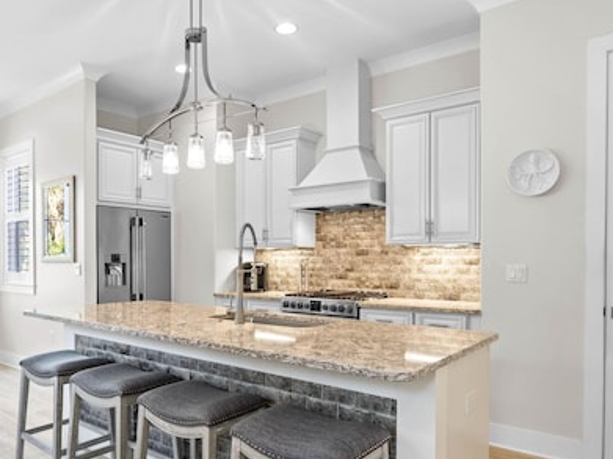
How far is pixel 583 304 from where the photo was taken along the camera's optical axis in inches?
122

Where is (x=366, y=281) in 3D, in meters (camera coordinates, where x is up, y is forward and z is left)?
(-0.50, 4.82, -0.56)

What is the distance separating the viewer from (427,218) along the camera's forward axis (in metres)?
4.11

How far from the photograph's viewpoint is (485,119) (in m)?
3.53

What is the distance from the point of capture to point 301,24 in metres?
3.89

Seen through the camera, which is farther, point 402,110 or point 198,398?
point 402,110

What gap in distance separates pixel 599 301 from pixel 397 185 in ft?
5.68

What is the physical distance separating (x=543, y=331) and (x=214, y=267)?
10.3 feet

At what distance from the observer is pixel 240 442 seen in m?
1.69

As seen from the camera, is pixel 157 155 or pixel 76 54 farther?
pixel 157 155

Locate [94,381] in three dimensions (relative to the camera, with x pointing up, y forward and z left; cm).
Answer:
(-74, 230, 103)

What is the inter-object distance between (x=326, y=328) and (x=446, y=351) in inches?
27.3

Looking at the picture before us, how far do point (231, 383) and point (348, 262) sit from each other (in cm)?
278

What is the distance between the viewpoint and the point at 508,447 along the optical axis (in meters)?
3.26

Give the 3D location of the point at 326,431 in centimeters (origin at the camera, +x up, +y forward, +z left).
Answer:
(-69, 167, -7)

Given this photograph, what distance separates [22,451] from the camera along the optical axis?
9.13ft

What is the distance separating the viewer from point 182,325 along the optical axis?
2.38 metres

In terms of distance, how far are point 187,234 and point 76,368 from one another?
9.53 ft

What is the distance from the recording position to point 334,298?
4.20 m

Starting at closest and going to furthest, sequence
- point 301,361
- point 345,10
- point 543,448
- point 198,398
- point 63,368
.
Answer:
point 301,361 < point 198,398 < point 63,368 < point 543,448 < point 345,10

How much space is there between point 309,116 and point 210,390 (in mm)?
3570

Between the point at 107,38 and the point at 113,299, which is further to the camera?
the point at 113,299

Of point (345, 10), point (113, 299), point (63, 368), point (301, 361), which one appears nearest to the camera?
point (301, 361)
